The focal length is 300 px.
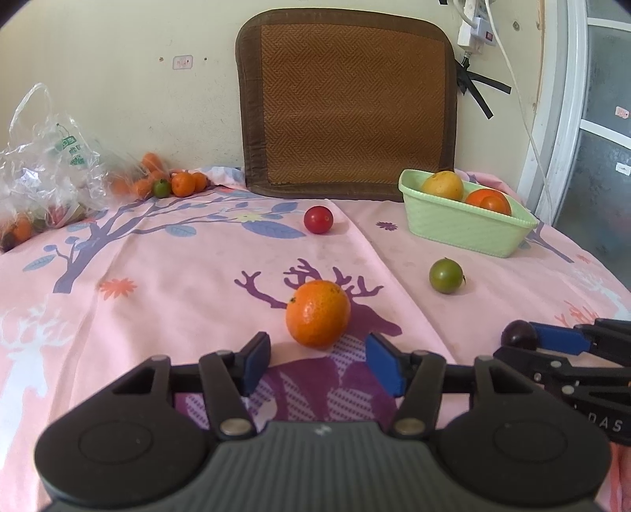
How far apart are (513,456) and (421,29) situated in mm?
579

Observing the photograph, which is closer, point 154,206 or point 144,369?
point 144,369

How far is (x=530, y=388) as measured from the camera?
0.07 meters

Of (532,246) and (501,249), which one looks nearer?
(501,249)

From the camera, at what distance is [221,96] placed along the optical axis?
396 mm

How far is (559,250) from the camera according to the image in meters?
0.35

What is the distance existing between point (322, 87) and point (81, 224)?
0.41 meters

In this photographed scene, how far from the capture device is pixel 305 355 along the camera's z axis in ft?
0.54

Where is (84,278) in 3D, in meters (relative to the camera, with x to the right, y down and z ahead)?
(-0.204, 0.006, 0.191)

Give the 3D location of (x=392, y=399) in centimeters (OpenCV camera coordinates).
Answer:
(3.7, 6.8, 14.3)

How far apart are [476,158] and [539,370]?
0.56 m

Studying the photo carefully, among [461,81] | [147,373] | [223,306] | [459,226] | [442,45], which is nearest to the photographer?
[147,373]

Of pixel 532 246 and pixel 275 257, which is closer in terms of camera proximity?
pixel 275 257

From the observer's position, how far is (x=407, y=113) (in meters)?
0.45

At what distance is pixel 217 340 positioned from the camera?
16.5 centimetres

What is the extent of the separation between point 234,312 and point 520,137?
719 mm

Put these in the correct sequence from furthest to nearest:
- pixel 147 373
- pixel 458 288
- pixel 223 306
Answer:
1. pixel 458 288
2. pixel 223 306
3. pixel 147 373

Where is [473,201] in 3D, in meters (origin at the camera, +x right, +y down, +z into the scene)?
(0.181, -0.084, 0.314)

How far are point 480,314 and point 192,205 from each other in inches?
13.90

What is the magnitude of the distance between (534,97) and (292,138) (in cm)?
59.2

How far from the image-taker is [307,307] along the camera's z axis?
0.500 feet

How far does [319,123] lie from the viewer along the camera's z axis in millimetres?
440

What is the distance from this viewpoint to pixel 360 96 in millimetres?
425
